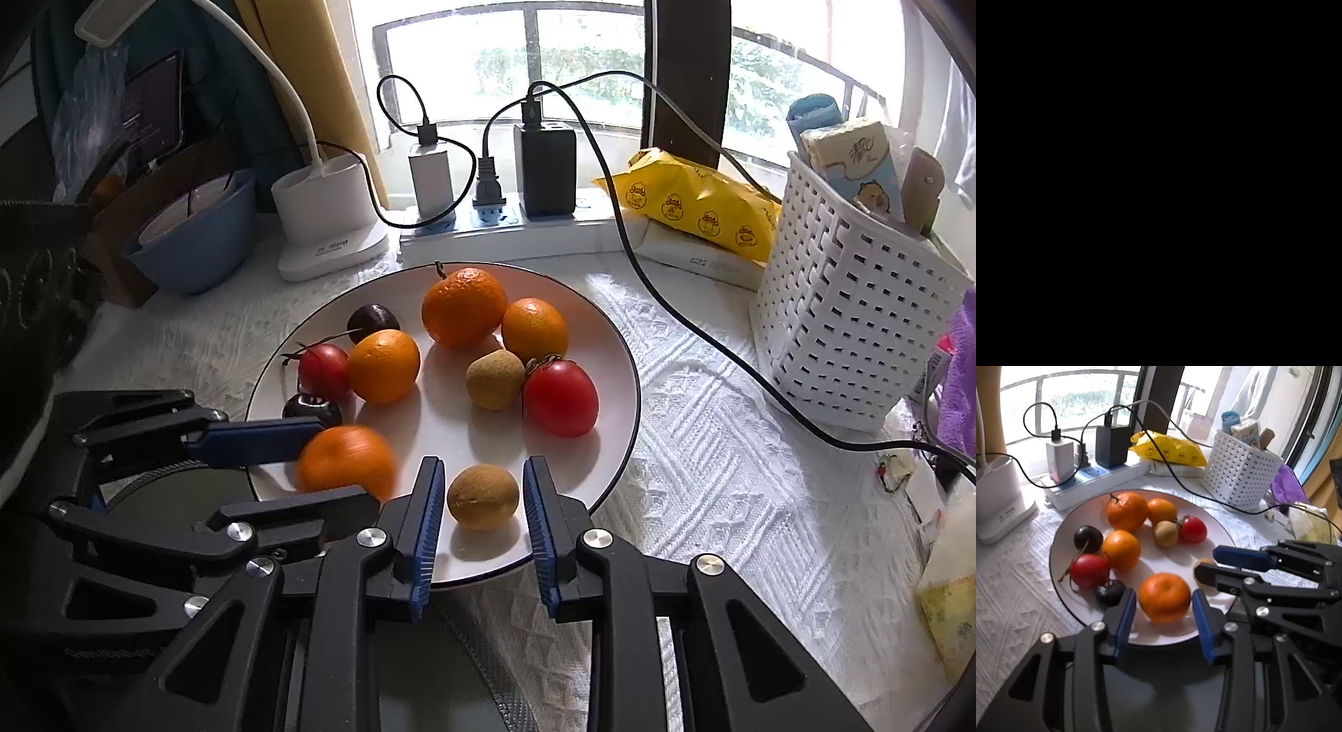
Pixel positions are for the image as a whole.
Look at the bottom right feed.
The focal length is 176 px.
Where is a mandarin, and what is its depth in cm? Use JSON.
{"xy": [1164, 597], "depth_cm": 10.2}
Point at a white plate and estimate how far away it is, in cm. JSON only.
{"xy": [1061, 540], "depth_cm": 13.7}
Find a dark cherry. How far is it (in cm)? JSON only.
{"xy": [1110, 592], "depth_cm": 11.5}
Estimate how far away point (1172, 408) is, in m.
0.281
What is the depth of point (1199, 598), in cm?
10.2
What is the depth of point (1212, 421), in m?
1.582
